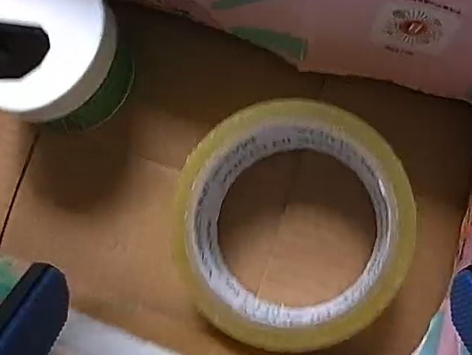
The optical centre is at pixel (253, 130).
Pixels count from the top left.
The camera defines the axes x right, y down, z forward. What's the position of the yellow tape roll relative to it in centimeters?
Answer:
(0.3, -0.4, 17.7)
